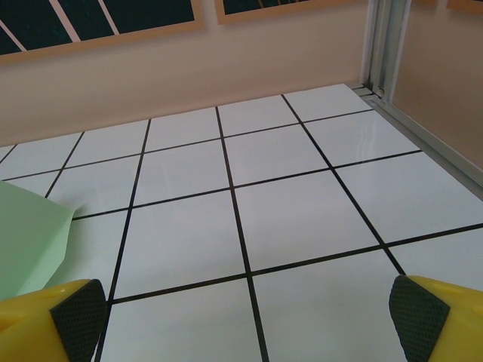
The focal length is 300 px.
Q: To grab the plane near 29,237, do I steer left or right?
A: Relative to the end effector, the plane near 29,237 falls on the left.
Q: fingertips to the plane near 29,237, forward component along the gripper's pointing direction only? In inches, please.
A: To be level with the plane near 29,237, the gripper must still advance 5.2 inches.
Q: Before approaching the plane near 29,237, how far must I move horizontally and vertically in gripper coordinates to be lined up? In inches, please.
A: To line the gripper up with the plane near 29,237 in its own frame, it should move 7.1 inches to the left and 3.1 inches down.
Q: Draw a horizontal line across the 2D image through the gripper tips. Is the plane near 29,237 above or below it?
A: The plane near 29,237 appears above the gripper tips in the 2D image.
